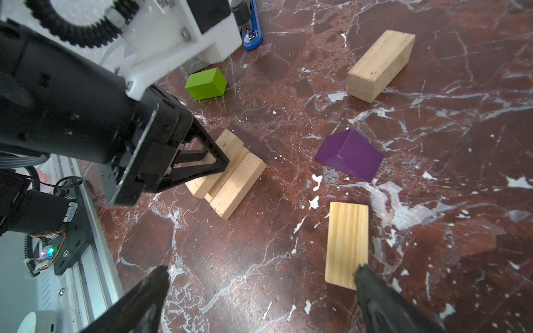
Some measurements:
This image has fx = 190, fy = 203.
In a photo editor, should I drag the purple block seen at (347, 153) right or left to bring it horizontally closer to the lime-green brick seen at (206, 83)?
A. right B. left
B. left
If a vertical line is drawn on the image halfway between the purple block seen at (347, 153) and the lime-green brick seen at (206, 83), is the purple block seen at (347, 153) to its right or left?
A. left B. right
B. right
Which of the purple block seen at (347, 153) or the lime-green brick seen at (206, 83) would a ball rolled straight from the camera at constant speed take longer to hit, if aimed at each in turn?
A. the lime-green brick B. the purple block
A. the lime-green brick
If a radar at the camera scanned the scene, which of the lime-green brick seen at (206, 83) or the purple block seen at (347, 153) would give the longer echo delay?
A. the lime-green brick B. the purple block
A. the lime-green brick
